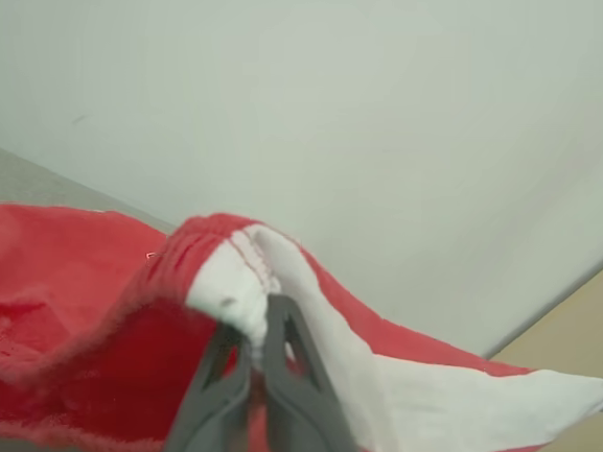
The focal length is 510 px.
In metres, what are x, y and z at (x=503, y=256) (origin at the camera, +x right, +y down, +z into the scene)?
(0.431, 0.068, 1.132)

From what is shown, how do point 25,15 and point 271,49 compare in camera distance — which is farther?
point 271,49

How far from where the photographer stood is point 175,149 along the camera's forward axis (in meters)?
0.667

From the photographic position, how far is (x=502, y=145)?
0.951 metres

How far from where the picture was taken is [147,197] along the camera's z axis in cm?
68.5

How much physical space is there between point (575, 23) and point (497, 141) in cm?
20.0

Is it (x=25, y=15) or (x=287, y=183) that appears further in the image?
(x=287, y=183)

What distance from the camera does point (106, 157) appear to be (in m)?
0.626

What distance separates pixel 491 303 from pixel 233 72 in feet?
2.680

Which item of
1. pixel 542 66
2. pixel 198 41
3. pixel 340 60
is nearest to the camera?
pixel 198 41

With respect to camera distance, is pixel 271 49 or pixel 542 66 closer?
pixel 271 49

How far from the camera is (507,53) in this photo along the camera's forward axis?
0.833m

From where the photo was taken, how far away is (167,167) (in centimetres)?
67.4

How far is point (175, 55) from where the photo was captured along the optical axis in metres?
0.601

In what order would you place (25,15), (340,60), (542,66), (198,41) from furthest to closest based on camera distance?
1. (542,66)
2. (340,60)
3. (198,41)
4. (25,15)

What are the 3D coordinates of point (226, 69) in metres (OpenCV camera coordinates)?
(-0.092, -0.189, 0.639)

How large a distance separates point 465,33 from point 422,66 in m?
0.073

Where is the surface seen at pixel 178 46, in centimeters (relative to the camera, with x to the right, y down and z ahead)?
(-14.1, -20.4, 59.7)

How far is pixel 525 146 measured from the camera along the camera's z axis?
37.71 inches

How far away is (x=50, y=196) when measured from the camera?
39.8 cm

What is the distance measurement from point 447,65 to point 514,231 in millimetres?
451

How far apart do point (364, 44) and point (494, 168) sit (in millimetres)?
405

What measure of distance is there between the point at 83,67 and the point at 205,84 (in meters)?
0.144
